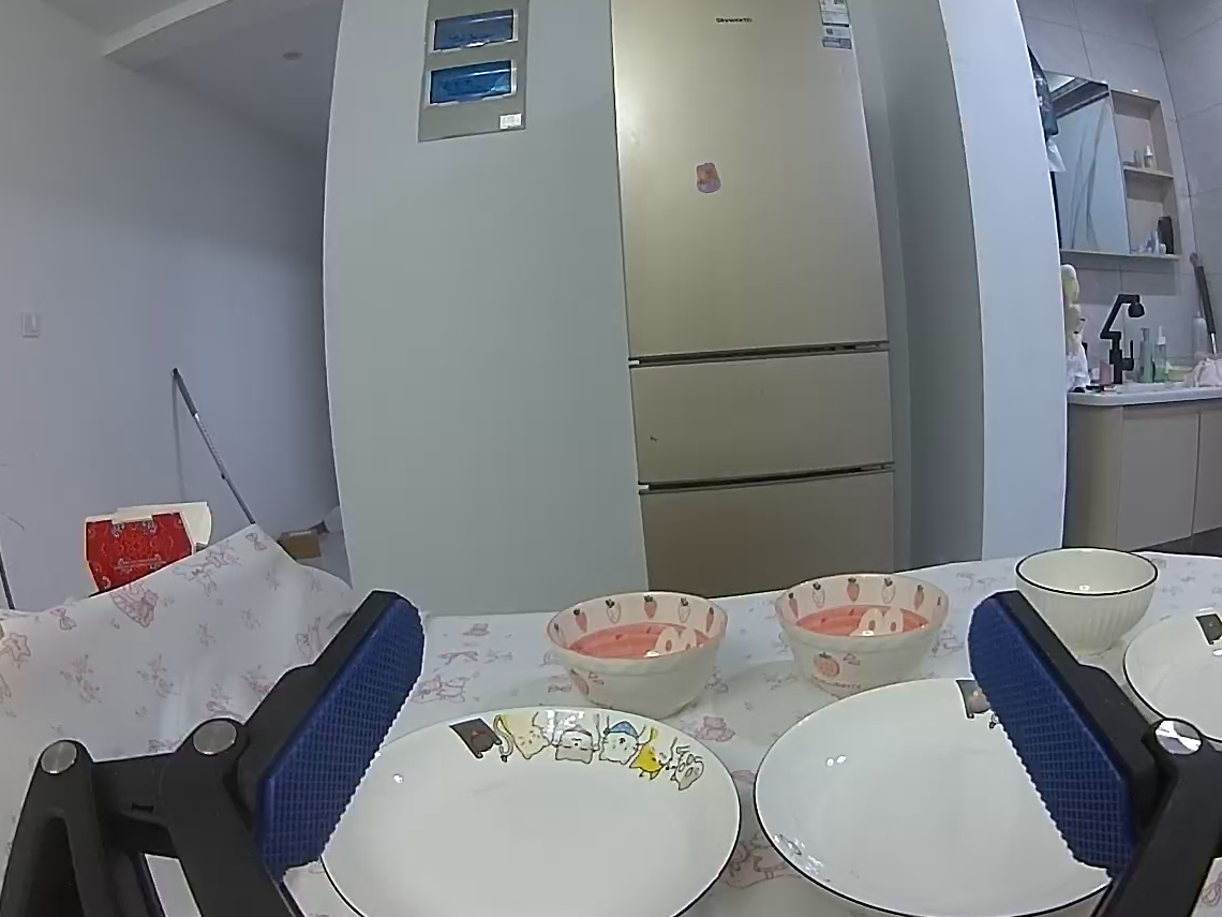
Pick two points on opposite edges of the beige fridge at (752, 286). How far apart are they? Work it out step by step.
Actual size ≈ 50.9 cm
Edges: (626, 294), (881, 278)
Size in pixels = √((881 − 626)² + (294 − 278)²) = 256 px
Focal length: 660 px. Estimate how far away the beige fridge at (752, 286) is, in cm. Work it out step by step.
Depth = focal length × actual size ÷ size in pixels = 660 × 50.9 ÷ 256 = 131.2 cm
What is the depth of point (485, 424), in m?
1.76
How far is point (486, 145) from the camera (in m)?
1.70
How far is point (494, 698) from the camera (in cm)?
43.9
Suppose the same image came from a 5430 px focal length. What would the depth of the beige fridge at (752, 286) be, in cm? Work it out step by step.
Depth = focal length × actual size ÷ size in pixels = 5430 × 50.9 ÷ 256 = 1079.6 cm
